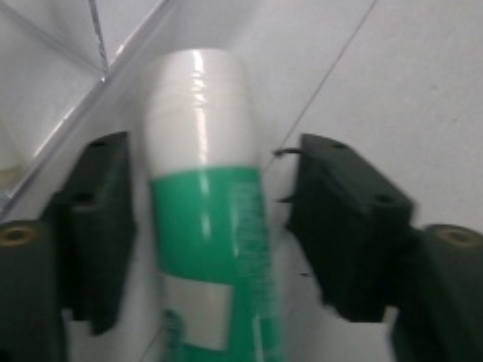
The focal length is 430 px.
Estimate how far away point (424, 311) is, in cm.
6.7
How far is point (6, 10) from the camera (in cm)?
11.3
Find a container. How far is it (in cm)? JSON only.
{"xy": [64, 32], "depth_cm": 11.3}
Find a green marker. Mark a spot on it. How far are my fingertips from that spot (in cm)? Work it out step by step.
Where the fingertips would meet: at (204, 190), depth ≈ 10.8 cm
Green marker: at (211, 268), depth ≈ 8.6 cm
Ahead = object depth - fingertip depth = 8.6 - 10.8 = -2.2 cm
Right of the fingertips ≈ 0.1 cm
Down from the fingertips ≈ 1.7 cm
Straight-line distance = √(ahead² + right² + down²) = √((-2.2)² + 0.1² + 1.7²) = 2.8 cm
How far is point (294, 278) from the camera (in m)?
0.109
